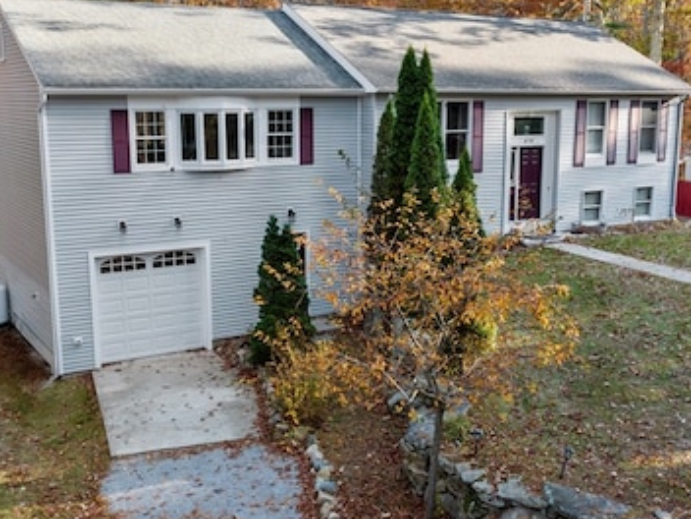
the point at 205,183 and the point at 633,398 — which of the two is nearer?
the point at 633,398

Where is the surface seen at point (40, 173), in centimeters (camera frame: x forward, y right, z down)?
(1438, -533, -149)

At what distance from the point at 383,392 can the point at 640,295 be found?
5.31 metres

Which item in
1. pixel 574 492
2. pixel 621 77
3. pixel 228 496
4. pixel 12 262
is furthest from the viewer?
pixel 621 77

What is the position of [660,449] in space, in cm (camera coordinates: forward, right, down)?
(929, 366, 220)

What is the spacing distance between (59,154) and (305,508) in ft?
24.7

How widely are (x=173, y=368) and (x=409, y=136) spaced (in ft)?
19.5

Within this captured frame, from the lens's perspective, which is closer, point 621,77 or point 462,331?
point 462,331

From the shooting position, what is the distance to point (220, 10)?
18.4 meters

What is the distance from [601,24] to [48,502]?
2376cm

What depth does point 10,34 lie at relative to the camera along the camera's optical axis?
50.7 ft

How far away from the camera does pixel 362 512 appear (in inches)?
385

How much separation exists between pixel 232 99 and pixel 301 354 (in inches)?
200

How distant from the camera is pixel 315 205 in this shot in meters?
16.4

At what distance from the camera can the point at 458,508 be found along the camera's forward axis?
8.97 meters

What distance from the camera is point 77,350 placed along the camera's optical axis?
14.6 metres

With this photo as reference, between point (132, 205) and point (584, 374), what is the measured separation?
8.29 metres

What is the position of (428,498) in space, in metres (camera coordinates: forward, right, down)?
(9.25, 0.96, 2.74)

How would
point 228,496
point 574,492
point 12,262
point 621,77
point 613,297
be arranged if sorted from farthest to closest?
point 621,77 → point 12,262 → point 613,297 → point 228,496 → point 574,492

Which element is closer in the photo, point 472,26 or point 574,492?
point 574,492

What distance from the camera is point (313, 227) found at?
16355 mm

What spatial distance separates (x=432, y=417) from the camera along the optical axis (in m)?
10.6

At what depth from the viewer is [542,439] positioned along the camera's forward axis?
9.69 meters
